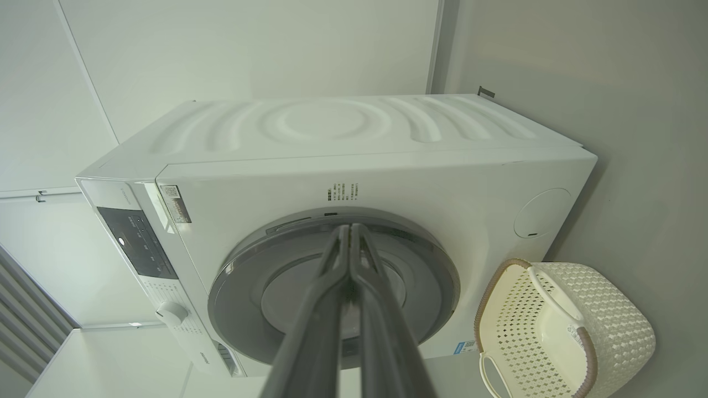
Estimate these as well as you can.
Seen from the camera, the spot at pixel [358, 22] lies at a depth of 679 mm.
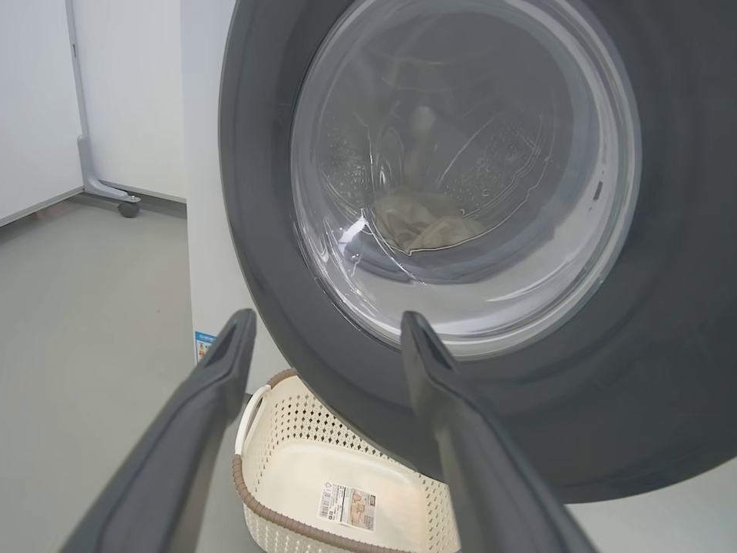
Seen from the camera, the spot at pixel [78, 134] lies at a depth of 1089 mm.
